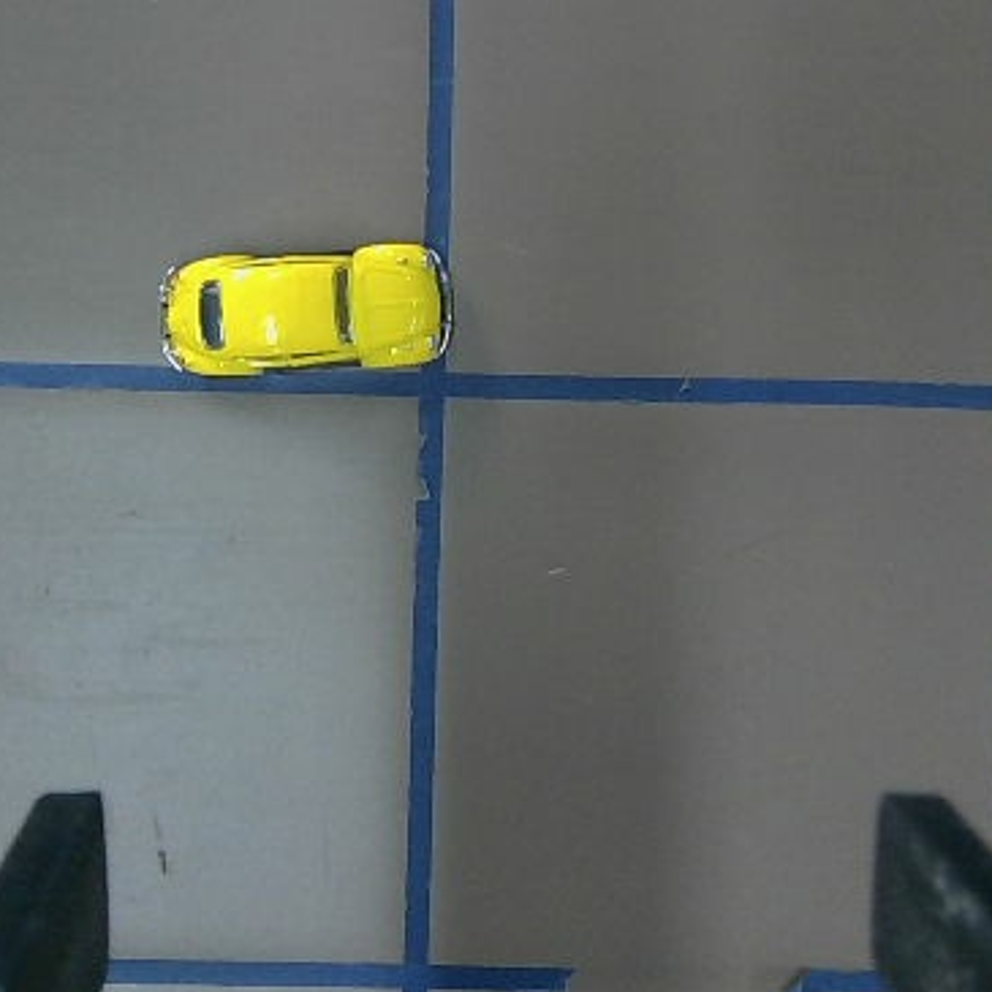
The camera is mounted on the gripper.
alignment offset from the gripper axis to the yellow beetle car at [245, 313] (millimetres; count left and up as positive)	64, 46
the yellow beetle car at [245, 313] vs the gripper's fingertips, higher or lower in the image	higher
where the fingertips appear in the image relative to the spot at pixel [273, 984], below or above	above
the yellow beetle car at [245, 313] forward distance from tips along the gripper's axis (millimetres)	315
